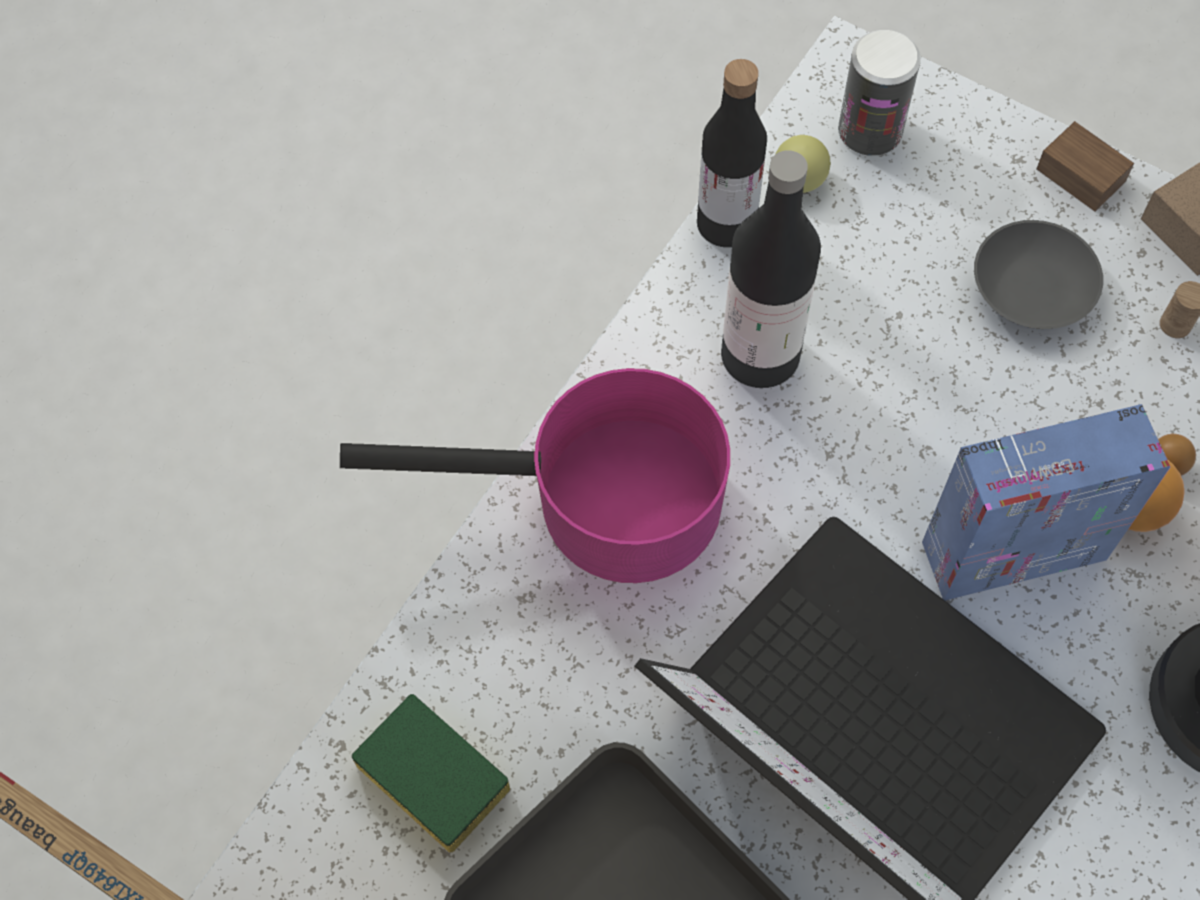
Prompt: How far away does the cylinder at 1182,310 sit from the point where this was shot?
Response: Approximately 1.55 metres.

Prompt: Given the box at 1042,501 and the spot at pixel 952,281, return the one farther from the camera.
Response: The spot at pixel 952,281.

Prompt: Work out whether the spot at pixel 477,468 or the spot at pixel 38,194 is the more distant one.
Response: The spot at pixel 38,194.

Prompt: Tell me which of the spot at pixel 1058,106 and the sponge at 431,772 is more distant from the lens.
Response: The spot at pixel 1058,106.

